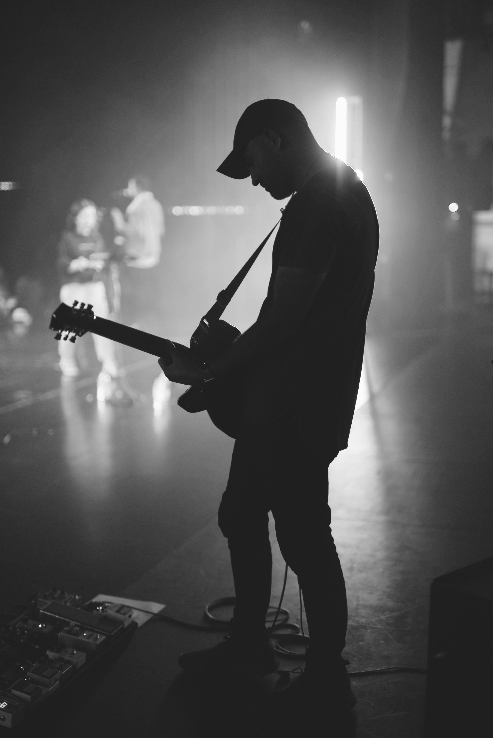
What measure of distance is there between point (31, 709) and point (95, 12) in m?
5.63

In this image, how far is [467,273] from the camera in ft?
36.6

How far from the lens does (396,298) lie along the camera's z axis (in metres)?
9.66

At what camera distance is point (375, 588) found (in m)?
2.31

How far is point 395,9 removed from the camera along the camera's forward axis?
9.38 meters

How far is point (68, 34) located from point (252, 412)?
5123 mm

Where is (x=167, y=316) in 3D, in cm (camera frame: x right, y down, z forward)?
(-107, -71, 929)

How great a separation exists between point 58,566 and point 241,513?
3.64 feet

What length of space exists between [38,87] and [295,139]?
4715mm

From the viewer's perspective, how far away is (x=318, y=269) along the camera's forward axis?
1453mm

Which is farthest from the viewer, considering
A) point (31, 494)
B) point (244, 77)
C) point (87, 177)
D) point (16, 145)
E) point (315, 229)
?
point (244, 77)

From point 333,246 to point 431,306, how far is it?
8521 mm

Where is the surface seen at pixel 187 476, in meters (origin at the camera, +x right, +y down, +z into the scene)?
(-0.30, 0.55, 3.51)

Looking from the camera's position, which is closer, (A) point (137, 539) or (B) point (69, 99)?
(A) point (137, 539)

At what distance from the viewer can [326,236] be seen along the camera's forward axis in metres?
1.46

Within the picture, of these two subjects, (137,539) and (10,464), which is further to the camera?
(10,464)

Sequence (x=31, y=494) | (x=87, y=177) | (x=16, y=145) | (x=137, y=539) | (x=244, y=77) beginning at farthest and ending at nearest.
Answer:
1. (x=244, y=77)
2. (x=87, y=177)
3. (x=16, y=145)
4. (x=31, y=494)
5. (x=137, y=539)

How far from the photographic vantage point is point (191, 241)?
9648 millimetres

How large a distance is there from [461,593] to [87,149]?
20.8 ft

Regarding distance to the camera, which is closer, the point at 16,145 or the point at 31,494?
the point at 31,494

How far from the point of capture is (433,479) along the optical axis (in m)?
3.43

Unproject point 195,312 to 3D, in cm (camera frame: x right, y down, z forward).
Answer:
(-72, -80, 970)

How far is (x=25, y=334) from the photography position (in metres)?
6.74
